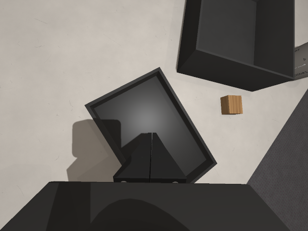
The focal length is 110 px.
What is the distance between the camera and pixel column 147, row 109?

approx. 201 millimetres

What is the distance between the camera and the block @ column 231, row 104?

approx. 218 millimetres

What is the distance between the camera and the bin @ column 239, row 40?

approx. 258 millimetres

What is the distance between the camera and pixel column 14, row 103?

approx. 166 millimetres

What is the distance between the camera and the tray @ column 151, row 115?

approx. 202 millimetres

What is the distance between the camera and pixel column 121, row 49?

approx. 205 millimetres

